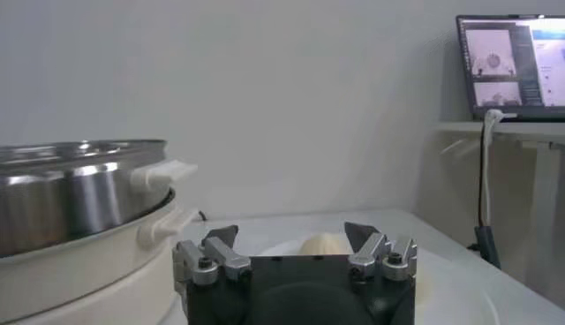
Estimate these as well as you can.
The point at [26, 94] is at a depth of 643 millimeters.
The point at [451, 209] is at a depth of 832 millimeters.
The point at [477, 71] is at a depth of 684 millimeters.
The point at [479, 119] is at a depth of 665 millimeters.
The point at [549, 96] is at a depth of 688 millimeters.
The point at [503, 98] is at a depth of 678 millimeters.
